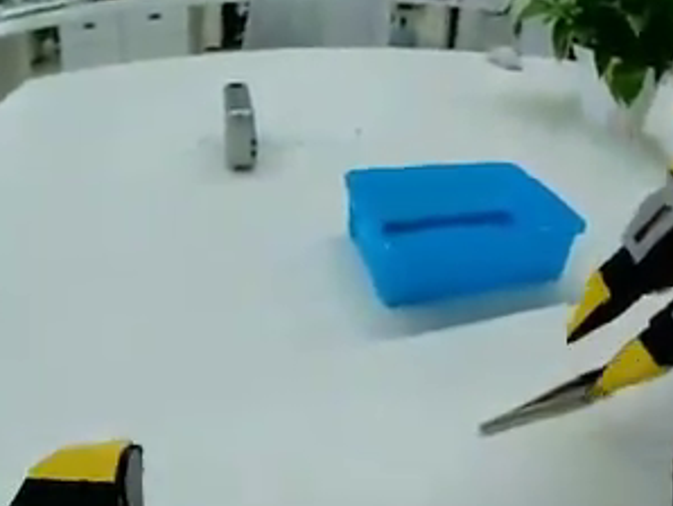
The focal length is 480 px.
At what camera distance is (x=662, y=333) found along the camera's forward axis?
7.69 inches

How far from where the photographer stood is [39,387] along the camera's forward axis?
264 millimetres

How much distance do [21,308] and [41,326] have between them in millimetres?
35

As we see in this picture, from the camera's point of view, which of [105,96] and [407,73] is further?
[407,73]

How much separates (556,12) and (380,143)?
1.255ft

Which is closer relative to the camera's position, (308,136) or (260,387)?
(260,387)

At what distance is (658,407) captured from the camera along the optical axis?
24.6cm

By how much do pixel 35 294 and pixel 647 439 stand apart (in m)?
0.454

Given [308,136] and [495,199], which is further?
[308,136]

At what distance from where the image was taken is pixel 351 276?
366mm

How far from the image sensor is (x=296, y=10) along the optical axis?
4.730ft

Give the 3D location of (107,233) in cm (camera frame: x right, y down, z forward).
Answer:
(-21.5, -1.5, 41.0)

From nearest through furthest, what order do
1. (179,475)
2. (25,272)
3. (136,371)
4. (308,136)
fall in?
(179,475) → (136,371) → (25,272) → (308,136)

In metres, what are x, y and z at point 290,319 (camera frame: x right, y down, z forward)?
(-0.033, 0.046, 0.328)

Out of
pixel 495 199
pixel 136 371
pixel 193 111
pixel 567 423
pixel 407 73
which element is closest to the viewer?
pixel 567 423

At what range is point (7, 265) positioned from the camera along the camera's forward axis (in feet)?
1.193

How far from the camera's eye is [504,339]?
1.009 feet

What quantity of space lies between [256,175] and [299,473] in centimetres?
34.6

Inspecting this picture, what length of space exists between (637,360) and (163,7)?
2542 millimetres

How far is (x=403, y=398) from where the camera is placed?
271 mm

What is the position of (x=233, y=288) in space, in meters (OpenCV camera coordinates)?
(-0.078, 0.027, 0.354)

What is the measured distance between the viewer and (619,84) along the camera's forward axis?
0.599 metres

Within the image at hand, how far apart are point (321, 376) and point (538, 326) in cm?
15.8
